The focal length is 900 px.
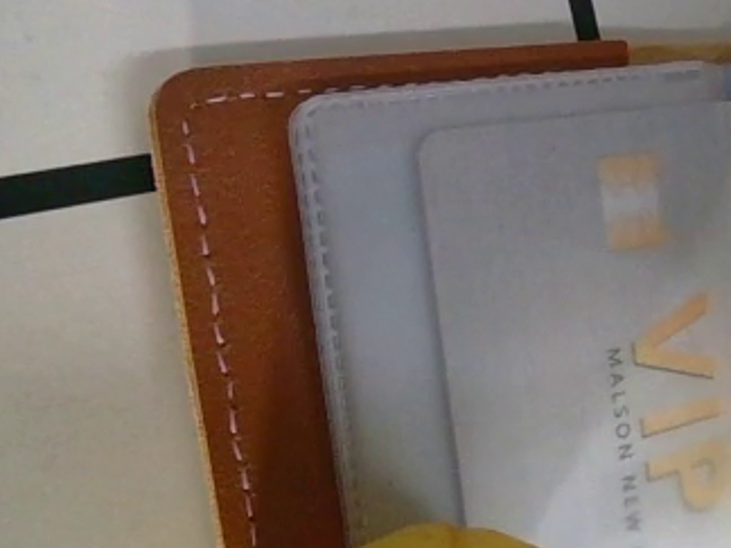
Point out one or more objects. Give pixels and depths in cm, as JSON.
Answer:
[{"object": "brown card holder", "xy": [219, 382], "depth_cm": 9.1}, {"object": "grey-white credit card", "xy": [614, 359], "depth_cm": 10.3}]

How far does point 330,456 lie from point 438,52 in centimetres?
4.9

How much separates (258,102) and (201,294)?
2.1 cm

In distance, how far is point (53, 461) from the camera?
0.088 meters

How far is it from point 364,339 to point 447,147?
2.3cm

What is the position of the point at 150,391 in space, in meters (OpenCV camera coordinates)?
(-0.022, 0.012, 0.092)

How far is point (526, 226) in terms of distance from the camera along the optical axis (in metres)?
0.099

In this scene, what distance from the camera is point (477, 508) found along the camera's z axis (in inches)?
3.81

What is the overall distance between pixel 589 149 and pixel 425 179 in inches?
0.85

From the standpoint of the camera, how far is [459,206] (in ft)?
0.317

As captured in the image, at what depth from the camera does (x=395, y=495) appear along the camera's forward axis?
0.095 meters

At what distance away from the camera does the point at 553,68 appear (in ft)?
0.360

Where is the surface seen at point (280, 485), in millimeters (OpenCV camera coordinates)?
(-9, 22, 93)

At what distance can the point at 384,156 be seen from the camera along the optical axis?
95 mm

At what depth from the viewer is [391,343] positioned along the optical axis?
95 millimetres
